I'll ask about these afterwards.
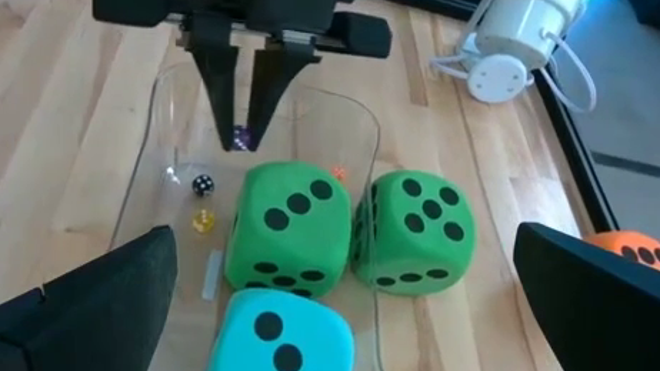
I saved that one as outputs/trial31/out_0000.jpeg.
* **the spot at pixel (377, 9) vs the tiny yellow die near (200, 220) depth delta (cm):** 26.3
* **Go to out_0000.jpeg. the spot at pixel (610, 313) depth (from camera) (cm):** 8.1
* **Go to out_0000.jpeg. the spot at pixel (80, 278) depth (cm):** 7.8
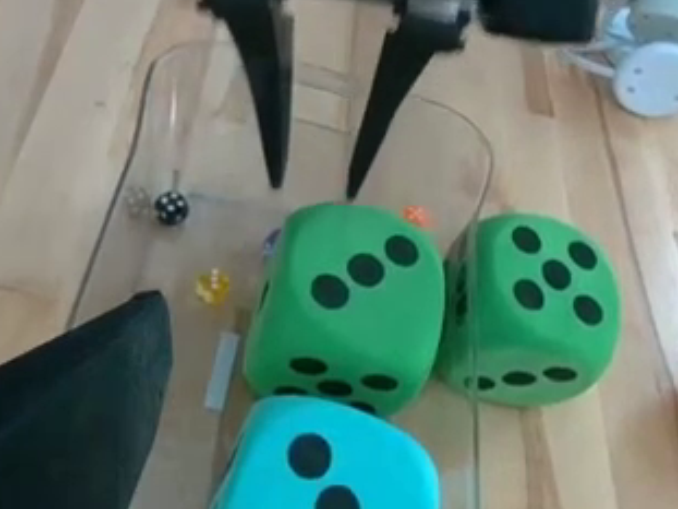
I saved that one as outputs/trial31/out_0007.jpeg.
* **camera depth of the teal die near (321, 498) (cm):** 26.3
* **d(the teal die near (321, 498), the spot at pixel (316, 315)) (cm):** 7.4
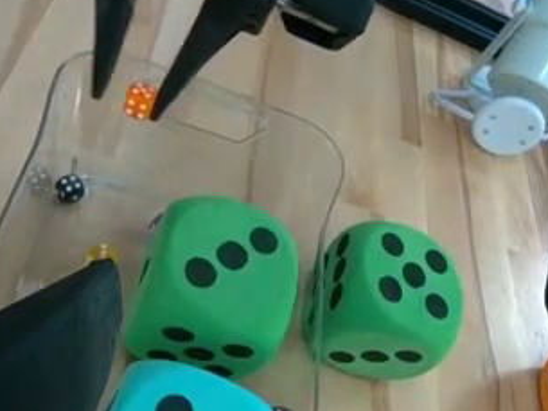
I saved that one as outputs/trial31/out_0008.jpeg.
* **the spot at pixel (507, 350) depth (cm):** 46.5
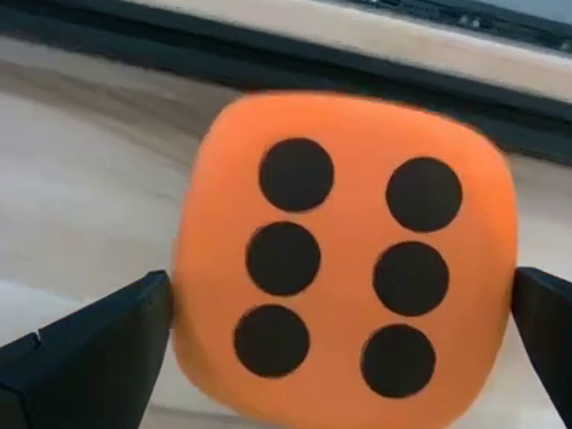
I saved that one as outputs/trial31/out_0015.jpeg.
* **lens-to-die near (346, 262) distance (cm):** 10.2
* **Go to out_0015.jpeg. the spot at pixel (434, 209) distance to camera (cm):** 10.1
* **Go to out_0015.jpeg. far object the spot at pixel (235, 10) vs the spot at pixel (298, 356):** spot at pixel (235, 10)
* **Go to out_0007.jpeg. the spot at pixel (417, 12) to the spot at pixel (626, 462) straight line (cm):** 28.6
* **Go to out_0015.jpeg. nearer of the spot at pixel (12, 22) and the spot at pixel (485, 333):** spot at pixel (485, 333)
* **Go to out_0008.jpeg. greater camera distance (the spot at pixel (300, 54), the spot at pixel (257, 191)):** spot at pixel (300, 54)
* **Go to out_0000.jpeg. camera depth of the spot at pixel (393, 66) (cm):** 58.2
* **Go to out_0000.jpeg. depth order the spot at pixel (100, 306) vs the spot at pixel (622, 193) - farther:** spot at pixel (622, 193)
